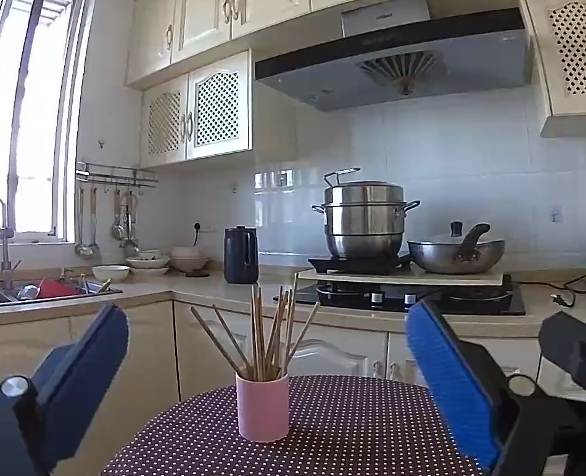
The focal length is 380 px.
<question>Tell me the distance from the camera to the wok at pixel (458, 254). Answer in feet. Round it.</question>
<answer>Roughly 3ft.</answer>
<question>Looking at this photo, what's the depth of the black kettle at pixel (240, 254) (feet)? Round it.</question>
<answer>About 5ft.</answer>
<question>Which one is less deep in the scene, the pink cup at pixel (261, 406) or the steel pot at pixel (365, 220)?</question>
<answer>That would be the pink cup.</answer>
